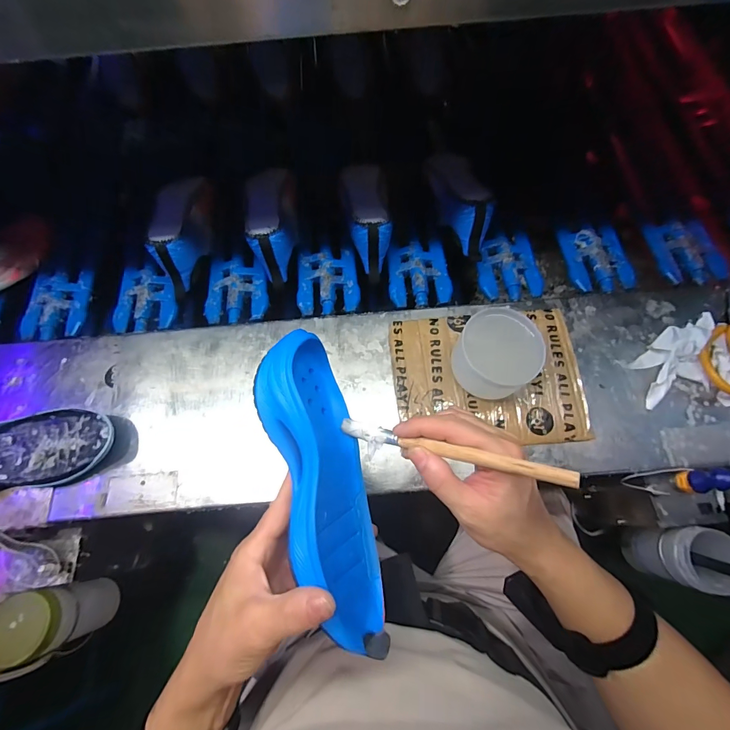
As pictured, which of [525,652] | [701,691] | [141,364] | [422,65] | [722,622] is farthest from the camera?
[722,622]

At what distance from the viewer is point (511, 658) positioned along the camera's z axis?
0.353 m

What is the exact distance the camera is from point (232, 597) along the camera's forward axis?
26.2 cm

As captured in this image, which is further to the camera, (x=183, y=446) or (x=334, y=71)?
(x=334, y=71)

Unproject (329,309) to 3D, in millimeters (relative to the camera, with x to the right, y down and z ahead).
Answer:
(-54, -84, 563)

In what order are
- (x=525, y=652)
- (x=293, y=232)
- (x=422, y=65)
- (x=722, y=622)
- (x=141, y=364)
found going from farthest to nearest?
(x=722, y=622) → (x=422, y=65) → (x=293, y=232) → (x=141, y=364) → (x=525, y=652)

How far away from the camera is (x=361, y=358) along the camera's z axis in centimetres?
49.8

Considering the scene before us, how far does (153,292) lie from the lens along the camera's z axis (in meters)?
0.591

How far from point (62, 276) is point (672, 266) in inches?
38.98

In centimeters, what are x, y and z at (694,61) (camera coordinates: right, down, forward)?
(68.9, -63.3, 77.3)

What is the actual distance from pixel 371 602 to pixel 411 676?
65mm

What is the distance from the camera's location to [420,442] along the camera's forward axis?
0.285 metres

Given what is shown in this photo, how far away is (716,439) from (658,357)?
11.7 centimetres

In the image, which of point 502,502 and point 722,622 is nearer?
point 502,502

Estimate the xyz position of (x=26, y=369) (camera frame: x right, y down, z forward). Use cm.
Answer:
(-47.4, 0.6, 51.9)

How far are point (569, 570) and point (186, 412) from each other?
44.4cm

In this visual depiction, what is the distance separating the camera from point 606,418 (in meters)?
0.465

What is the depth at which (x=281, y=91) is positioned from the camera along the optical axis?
739 mm

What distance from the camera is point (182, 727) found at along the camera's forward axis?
0.264 m

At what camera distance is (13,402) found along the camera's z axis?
1.647ft

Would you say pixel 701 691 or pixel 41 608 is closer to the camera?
pixel 701 691

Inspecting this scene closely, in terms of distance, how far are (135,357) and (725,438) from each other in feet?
2.538

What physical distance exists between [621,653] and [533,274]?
478 mm
